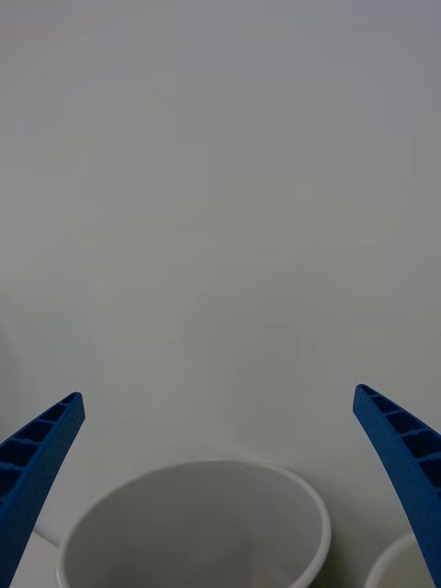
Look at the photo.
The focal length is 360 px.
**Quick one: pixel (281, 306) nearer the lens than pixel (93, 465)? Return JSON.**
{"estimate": true}

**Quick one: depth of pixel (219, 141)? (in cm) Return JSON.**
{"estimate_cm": 33.4}

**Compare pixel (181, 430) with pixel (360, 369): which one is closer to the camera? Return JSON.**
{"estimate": "pixel (360, 369)"}

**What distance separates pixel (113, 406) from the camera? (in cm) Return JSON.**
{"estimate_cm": 44.0}

